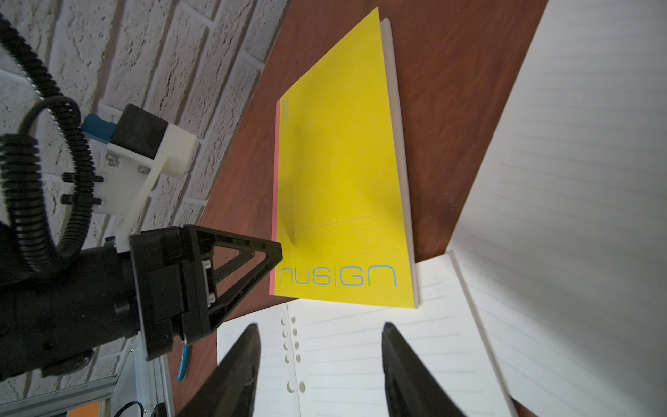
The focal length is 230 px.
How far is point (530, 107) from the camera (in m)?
0.122
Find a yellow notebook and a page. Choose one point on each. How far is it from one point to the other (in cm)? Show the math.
Yellow notebook: at (341, 200), depth ≈ 19.6 cm
Page: at (276, 400), depth ≈ 21.0 cm
Gap in the image plane ≈ 17.7 cm
Depth gap = 21.0 - 19.6 = 1.4 cm
Straight-line distance = √(gap in the image plane² + depth gap²) = √(17.7² + 1.4²) = 17.8 cm
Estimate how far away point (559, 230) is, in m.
0.108
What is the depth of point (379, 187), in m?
0.173
